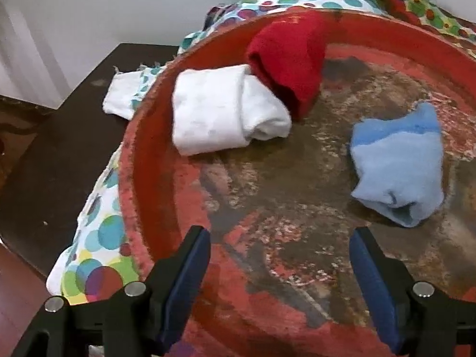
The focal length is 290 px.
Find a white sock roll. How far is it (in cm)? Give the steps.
Location: (221, 113)
Edges: (173, 115), (278, 98)
Span in pixels = sqrt((278 - 173)^2 + (115 - 98)^2) = 106 px
True span ≈ 7.0 cm
Distance = focal length * true span / span in pixels = 290 * 7.0 / 106 = 19.2 cm
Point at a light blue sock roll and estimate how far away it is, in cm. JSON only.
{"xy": [401, 167], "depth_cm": 15.5}
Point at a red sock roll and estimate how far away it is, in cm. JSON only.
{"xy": [291, 60], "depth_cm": 20.3}
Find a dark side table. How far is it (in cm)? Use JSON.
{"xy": [59, 147], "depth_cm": 39.4}
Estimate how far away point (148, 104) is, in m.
0.18
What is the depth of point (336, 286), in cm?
14.9
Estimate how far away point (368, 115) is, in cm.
23.3
